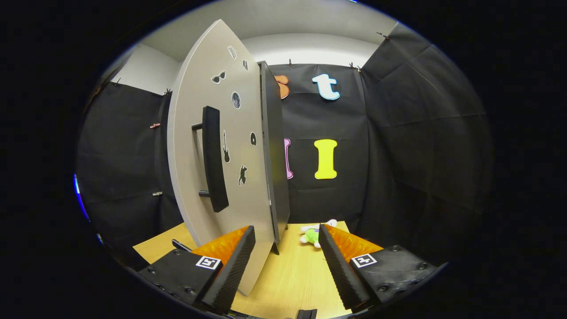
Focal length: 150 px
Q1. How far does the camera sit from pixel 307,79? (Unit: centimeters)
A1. approximately 90.1 centimeters

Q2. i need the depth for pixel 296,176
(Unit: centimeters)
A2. approximately 96.3 centimeters

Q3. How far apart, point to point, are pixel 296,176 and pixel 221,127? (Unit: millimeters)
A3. approximately 794 millimeters

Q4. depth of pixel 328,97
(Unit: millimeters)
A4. approximately 895 millimeters

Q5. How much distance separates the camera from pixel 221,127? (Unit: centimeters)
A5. approximately 20.9 centimeters

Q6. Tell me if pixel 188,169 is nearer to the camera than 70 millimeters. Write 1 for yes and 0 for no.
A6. 0

